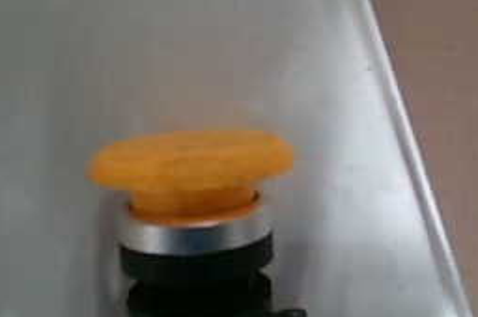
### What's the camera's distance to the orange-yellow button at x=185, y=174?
Its depth is about 0.14 m.

